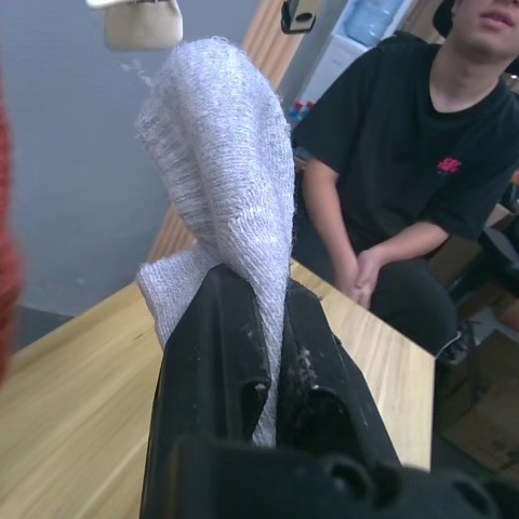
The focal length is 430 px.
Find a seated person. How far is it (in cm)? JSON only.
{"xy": [416, 140], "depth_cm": 89.4}
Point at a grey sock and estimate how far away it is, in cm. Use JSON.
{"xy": [217, 162], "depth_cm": 8.1}
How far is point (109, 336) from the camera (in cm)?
35.1
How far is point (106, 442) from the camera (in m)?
0.275
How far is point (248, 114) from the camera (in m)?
0.084
